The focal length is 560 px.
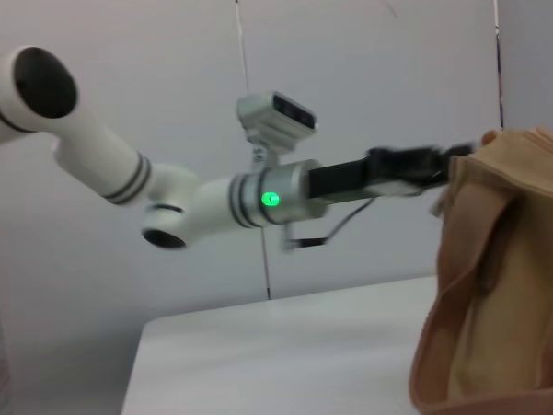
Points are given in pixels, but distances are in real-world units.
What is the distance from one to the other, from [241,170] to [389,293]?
29.7 centimetres

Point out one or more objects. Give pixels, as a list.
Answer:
- bag (497, 280)

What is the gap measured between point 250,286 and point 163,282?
0.135 meters

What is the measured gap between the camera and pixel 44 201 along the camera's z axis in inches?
32.21

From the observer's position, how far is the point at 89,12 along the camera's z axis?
81.4 cm

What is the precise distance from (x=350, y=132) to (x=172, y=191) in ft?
1.252

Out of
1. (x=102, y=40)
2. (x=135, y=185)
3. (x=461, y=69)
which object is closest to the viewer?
(x=135, y=185)

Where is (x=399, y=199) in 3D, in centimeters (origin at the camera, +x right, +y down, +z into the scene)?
(20.4, -1.4, 91.9)

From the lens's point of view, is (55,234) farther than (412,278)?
No

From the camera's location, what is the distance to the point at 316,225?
2.954ft

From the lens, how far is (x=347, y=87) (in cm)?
88.9

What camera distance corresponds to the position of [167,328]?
78.9 cm

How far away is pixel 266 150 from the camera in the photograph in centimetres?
59.9

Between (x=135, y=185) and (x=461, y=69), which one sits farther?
(x=461, y=69)

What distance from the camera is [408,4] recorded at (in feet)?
2.930

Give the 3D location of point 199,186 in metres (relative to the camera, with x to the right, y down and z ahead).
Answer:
(-0.087, -0.024, 0.624)

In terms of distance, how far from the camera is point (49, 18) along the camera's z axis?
80.5 centimetres

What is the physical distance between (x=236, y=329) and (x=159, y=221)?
0.721 ft
